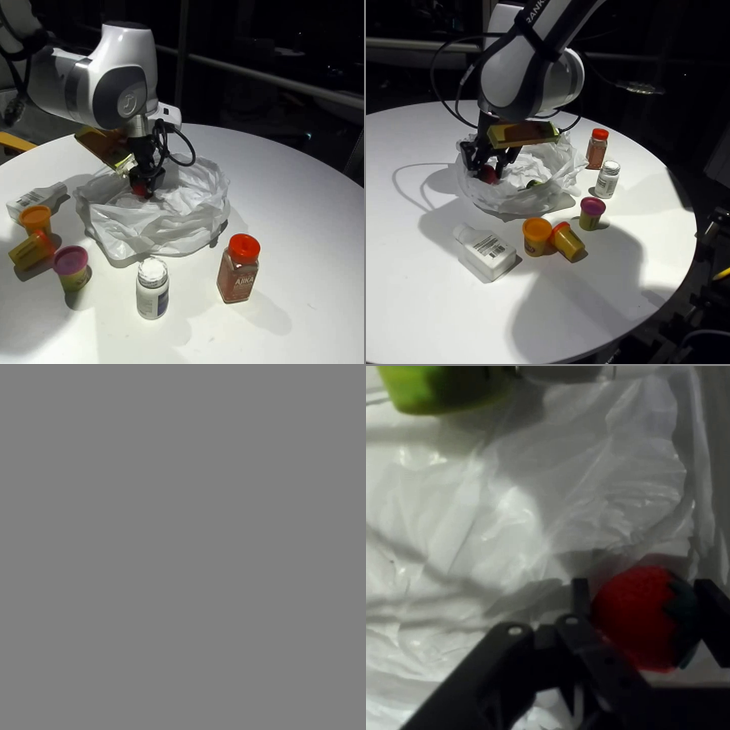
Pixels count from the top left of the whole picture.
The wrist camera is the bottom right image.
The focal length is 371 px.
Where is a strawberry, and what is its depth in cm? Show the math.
Pixel: (637, 618)
Endpoints: (614, 576), (692, 655)
Span in the image = sqrt((692 - 614)^2 + (655 - 576)^2) = 111 px
Real span ≈ 4.3 cm
Depth = focal length * real span / span in the image = 371 * 4.3 / 111 = 14.4 cm
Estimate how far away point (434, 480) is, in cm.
14.3
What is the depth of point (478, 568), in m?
0.162
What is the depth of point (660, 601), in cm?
14.5
